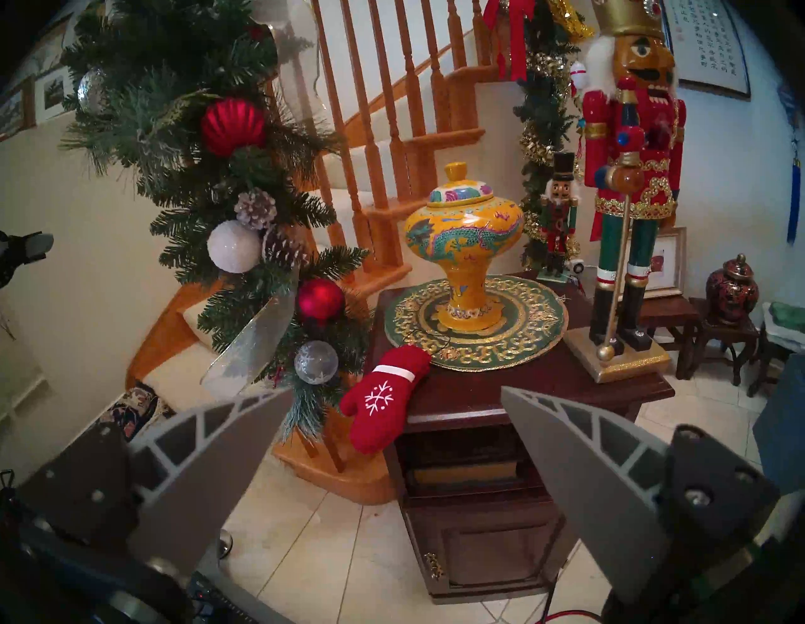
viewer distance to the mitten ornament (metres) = 0.298
